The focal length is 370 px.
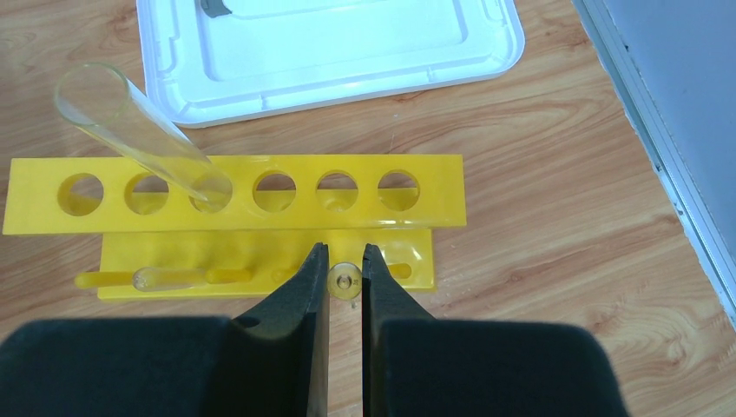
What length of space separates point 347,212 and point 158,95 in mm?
192

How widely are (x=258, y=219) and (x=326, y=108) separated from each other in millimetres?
140

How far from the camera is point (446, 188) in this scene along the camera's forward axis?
194mm

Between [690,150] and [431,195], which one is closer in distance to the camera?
[431,195]

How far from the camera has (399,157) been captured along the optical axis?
19.5 cm

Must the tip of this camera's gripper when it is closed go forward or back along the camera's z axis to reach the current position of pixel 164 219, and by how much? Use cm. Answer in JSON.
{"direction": "forward", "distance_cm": 3.4}

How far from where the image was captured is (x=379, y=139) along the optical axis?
0.293m

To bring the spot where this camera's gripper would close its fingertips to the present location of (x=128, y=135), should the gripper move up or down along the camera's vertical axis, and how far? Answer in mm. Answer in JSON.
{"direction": "up", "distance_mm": 41}

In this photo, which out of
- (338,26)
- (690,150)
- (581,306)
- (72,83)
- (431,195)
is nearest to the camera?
(72,83)

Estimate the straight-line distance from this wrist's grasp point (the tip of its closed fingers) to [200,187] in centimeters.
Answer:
7.2

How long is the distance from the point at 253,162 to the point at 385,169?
6.8 centimetres

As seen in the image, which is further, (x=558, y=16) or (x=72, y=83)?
(x=558, y=16)

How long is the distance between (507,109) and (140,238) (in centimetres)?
29.4

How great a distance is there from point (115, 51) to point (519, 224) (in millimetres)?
345

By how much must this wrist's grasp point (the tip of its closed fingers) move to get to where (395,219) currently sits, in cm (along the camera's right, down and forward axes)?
(2.2, -1.3, 4.1)

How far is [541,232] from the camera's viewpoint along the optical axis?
0.288m

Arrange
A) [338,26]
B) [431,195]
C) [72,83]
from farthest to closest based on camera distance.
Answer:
[338,26] → [431,195] → [72,83]

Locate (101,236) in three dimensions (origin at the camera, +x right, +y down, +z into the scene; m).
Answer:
(-0.190, 0.022, 0.267)

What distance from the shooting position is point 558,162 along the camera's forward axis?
29.9 centimetres

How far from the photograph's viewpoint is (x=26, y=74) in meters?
0.285

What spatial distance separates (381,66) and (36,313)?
306 millimetres

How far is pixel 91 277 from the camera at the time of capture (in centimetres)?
18.6

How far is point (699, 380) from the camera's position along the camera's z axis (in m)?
0.275

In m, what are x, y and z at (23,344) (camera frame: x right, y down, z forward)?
(-0.030, 0.012, 0.032)

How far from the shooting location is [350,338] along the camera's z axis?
265mm

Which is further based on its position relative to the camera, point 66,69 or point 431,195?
point 66,69

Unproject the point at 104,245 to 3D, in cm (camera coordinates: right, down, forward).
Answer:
(-17.9, 2.7, 25.4)
